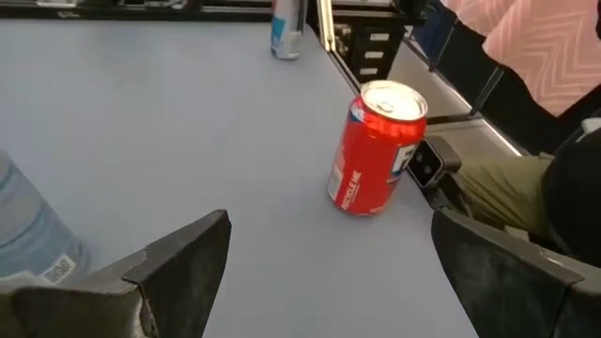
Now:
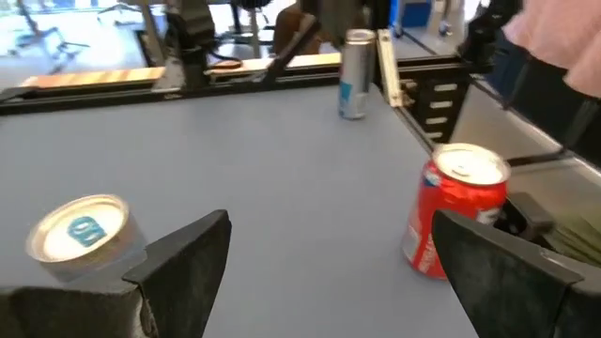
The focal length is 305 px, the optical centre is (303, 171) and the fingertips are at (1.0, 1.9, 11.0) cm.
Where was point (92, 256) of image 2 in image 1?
out of view
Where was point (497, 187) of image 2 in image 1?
[416, 123]
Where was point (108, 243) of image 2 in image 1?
out of view
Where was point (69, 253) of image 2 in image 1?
out of view
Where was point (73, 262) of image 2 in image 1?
out of view
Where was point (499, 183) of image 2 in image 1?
[419, 119]
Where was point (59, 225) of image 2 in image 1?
out of view
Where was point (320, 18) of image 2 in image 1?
out of view
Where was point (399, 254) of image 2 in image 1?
[324, 194]
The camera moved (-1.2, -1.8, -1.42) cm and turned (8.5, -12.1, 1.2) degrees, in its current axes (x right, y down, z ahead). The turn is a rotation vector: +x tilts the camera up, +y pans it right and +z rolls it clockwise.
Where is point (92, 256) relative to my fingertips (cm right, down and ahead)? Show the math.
Same point in image 1: out of view, so can't triangulate
Estimated depth ≈ 17.5 cm
Right of the camera ≈ -12.3 cm
Down from the camera ≈ 4.9 cm
From the fingertips = (right, down, depth) − fingertips = (-12.3, 4.9, 17.5) − (1.0, 1.9, 11.0) = (-13.3, 3.0, 6.5) cm
If I closed now, would that point be between the fingertips? no
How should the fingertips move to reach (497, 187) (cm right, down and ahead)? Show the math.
Same point in image 1: (416, 123)
Lens distortion: small
Corrected for the turn = (416, 123) rotated by (-8.5, 12.1, -1.2) degrees = (494, 163)
Shift in y = 163 − 187 = -24 px
Pixels from centre = 163 − 171 = -8 px
Depth = (focal length × move down − pixels from centre × move ahead) ÷ shift = (305 × (-1.8) − (-8) × (-1.42)) ÷ (-24) = (-549 − 11.36) ÷ (-24) = -560.36 ÷ (-24) = 23.3 cm
Right of the camera ≈ 15.0 cm
Down from the camera ≈ 1.2 cm
From the fingertips = (right, down, depth) − fingertips = (15.0, 1.2, 23.3) − (1.0, 1.9, 11.0) = (14.0, -0.7, 12.3) cm
If I closed now, would that point be between the fingertips? no
